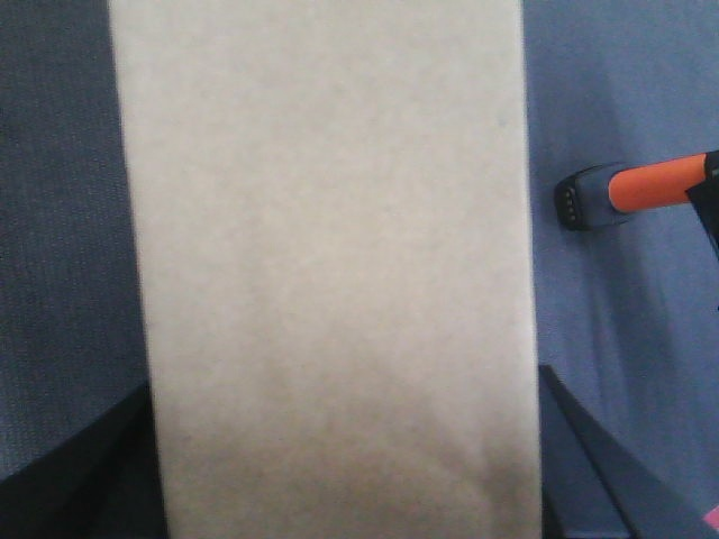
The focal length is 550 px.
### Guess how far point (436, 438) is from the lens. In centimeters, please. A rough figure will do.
Point (436, 438) sits about 7 centimeters away.

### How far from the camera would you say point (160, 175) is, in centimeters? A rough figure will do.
It's about 7 centimeters away.

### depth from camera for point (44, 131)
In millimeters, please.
That's 248 millimeters.

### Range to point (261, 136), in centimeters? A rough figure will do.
Roughly 7 centimeters.

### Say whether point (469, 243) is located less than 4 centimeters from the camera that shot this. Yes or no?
no

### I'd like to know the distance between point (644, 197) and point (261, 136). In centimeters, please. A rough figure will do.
About 40 centimeters, straight-line.

